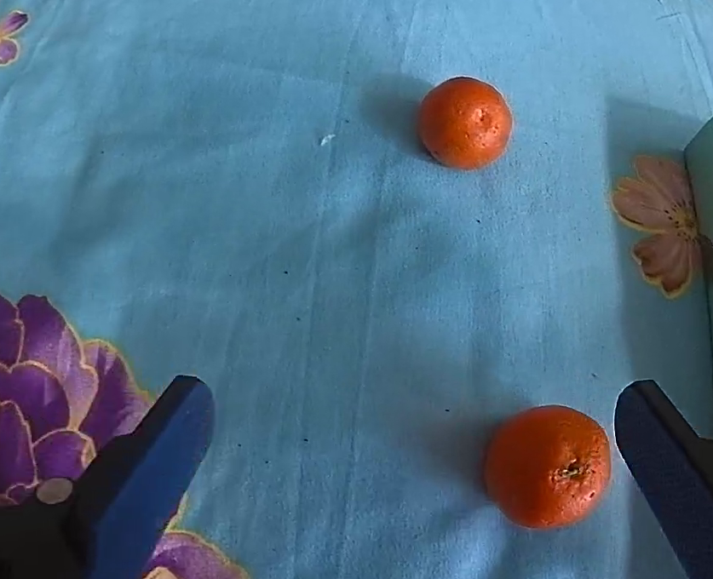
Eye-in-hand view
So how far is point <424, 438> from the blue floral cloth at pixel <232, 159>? 120 millimetres.
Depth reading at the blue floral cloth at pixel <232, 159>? 187 millimetres.
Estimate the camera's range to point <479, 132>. 178 millimetres.
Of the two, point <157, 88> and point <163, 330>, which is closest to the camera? Point <163, 330>.
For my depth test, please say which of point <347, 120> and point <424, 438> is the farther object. Point <347, 120>.
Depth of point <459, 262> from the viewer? 182 millimetres.
